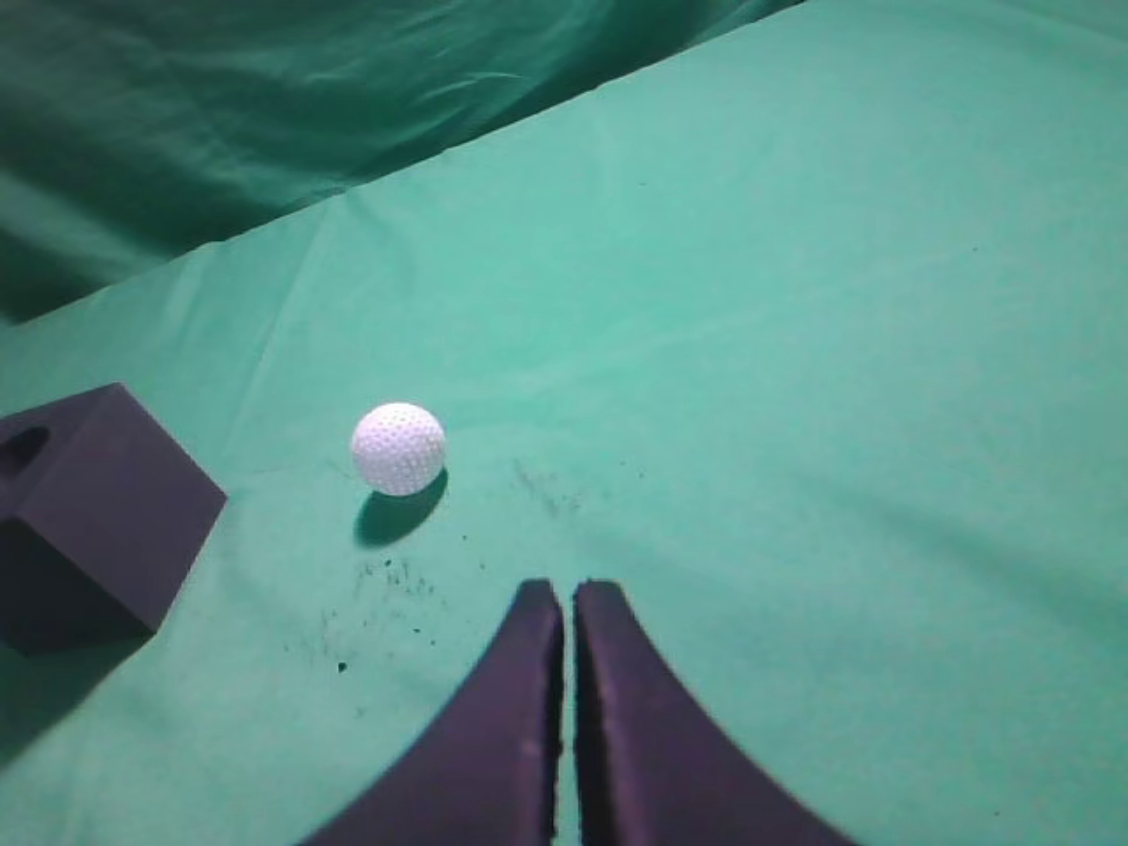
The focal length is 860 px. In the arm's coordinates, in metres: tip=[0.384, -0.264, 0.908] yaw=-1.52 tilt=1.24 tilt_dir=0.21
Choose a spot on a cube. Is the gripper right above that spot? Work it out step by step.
Cube: at (97, 512)
Where the gripper would land: below the picture
Gap right in the picture ~ -0.248 m
Gap up in the picture ~ 0.156 m
Picture right, in the arm's axes = (cos(yaw), sin(yaw)) = (cos(-1.52), sin(-1.52)) = (0.051, -0.999)
Picture up, in the arm's axes = (-sin(yaw), cos(yaw)) = (0.999, 0.051)
Move = gap right * picture right + gap up * picture up = -0.248 * (0.051, -0.999) + 0.156 * (0.999, 0.051) = (0.143, 0.256) m
New position = tip + move = (0.384, -0.264) + (0.143, 0.256) = (0.527, -0.008) m
Length of the move = sqrt(0.143**2 + 0.256**2) = 0.293 m
Lined up (within 0.02 m)? 0.293 >= 0.02, so no
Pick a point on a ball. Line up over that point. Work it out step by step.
Ball: at (400, 450)
Where the gripper would land: below the picture
Gap right in the picture ~ -0.121 m
Gap up in the picture ~ 0.163 m
Picture right, in the arm's axes = (cos(yaw), sin(yaw)) = (cos(-1.52), sin(-1.52)) = (0.051, -0.999)
Picture up, in the arm's axes = (-sin(yaw), cos(yaw)) = (0.999, 0.051)
Move = gap right * picture right + gap up * picture up = -0.121 * (0.051, -0.999) + 0.163 * (0.999, 0.051) = (0.157, 0.129) m
New position = tip + move = (0.384, -0.264) + (0.157, 0.129) = (0.541, -0.135) m
Length of the move = sqrt(0.157**2 + 0.129**2) = 0.203 m
Lined up already (within 0.02 m)? 0.203 >= 0.02, so no
